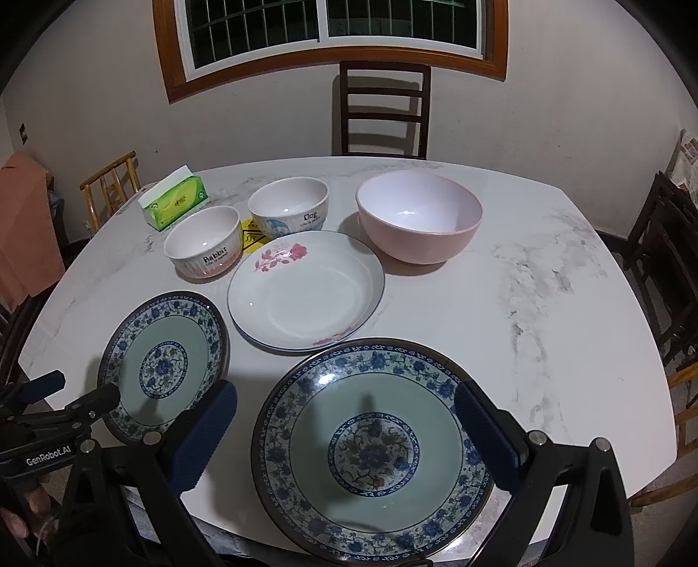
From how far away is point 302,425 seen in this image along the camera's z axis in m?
0.205

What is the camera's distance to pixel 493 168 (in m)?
1.030

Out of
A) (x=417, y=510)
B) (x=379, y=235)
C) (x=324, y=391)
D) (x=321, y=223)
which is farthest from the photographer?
(x=321, y=223)

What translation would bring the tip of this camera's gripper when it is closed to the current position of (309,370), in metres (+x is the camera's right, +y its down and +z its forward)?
(-0.032, 0.023, 0.096)

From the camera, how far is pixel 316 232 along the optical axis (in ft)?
1.090

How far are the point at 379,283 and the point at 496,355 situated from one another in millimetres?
147

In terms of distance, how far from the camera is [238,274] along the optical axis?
0.294 m

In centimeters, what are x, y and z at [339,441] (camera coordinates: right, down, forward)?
(-0.4, 11.4, 19.8)

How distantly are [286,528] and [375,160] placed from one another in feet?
2.166

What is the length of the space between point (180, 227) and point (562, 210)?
743 mm

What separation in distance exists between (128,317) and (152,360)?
82 millimetres

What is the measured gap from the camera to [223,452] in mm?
195

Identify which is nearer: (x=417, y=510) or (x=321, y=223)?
(x=417, y=510)

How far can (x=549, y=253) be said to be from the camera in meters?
0.337

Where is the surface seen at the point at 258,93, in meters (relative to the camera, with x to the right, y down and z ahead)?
(-0.376, -0.906, 0.856)

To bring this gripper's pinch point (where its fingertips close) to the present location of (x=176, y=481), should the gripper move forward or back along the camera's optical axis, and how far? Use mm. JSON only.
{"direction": "back", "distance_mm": 78}

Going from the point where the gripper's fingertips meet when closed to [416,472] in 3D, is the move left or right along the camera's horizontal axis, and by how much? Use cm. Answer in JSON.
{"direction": "right", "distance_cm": 5.6}

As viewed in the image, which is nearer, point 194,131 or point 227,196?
point 227,196

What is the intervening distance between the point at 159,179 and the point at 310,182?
1382 millimetres

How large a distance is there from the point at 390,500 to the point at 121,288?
0.489 metres

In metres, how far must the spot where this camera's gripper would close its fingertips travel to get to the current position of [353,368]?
0.106

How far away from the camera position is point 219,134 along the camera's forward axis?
99.8cm

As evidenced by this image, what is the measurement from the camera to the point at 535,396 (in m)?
0.206

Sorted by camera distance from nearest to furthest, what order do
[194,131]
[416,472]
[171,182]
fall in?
[416,472] < [171,182] < [194,131]

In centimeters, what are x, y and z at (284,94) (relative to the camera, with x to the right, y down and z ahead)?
(-25.7, -88.3, 86.8)

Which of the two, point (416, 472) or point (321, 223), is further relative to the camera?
point (321, 223)

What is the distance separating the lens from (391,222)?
0.362 metres
